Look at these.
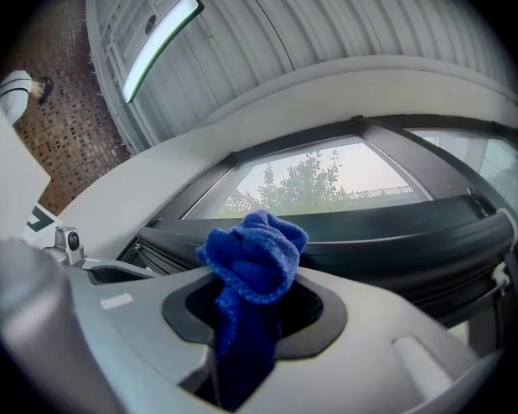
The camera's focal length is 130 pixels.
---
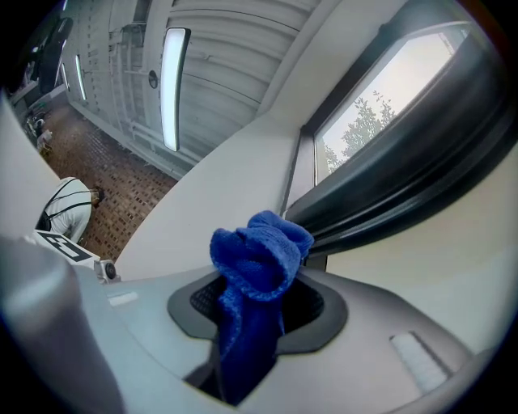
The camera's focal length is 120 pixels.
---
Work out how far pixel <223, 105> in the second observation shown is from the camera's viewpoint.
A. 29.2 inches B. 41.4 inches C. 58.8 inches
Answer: B
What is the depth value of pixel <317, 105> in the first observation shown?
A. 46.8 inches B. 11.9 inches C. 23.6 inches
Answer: C
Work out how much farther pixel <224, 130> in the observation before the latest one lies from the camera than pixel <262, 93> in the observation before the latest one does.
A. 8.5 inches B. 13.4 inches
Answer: A
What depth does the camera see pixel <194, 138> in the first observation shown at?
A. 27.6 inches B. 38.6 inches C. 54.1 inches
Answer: A
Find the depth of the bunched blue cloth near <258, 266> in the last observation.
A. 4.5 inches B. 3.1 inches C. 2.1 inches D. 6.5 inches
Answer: B
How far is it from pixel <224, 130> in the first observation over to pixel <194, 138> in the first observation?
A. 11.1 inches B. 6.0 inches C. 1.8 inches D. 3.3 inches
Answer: A
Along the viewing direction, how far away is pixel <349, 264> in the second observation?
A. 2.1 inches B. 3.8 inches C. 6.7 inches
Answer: C
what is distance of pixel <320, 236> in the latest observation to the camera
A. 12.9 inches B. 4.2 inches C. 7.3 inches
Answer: C
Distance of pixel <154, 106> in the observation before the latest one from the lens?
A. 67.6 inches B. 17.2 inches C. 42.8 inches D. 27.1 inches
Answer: C
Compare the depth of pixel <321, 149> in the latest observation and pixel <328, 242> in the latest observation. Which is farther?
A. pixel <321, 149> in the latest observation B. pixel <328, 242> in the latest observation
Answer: A
